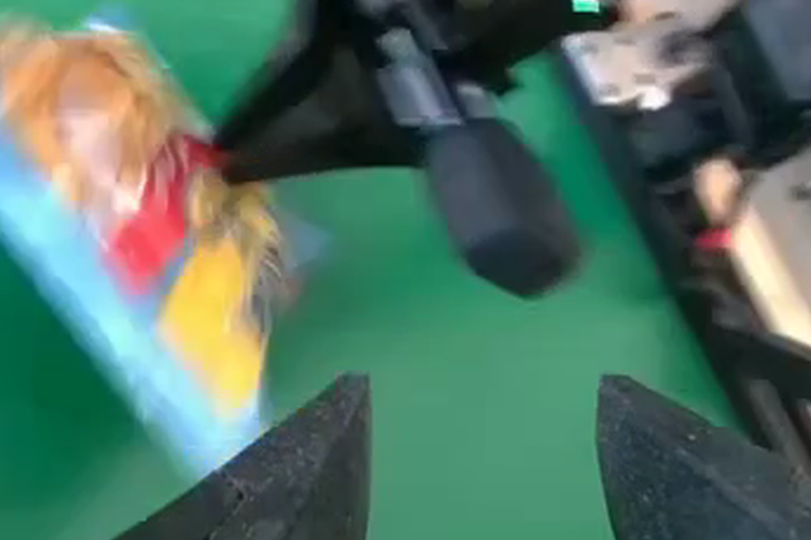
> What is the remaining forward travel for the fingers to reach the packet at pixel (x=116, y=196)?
0.109 m
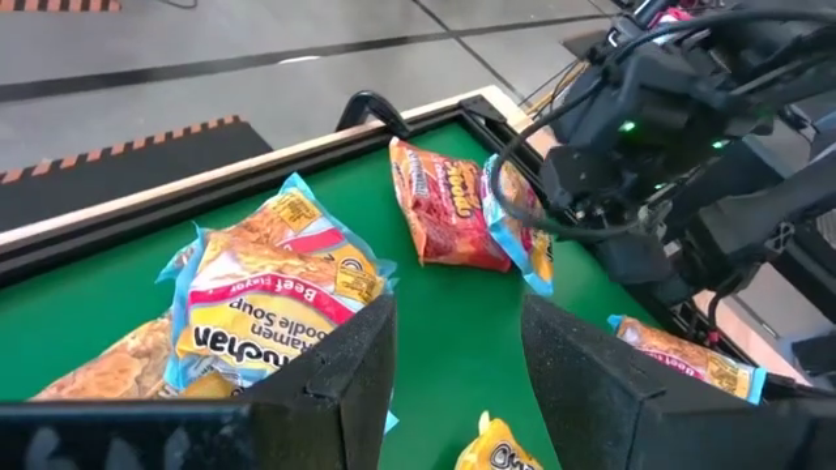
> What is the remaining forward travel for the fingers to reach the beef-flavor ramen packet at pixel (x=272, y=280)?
0.144 m
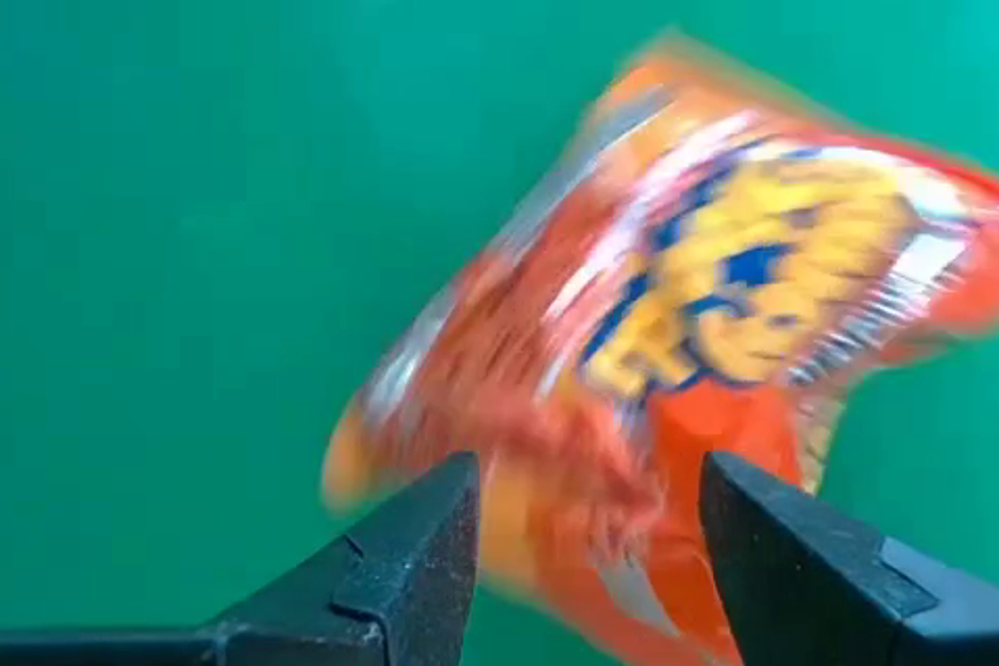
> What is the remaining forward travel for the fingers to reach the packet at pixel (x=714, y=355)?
0.030 m
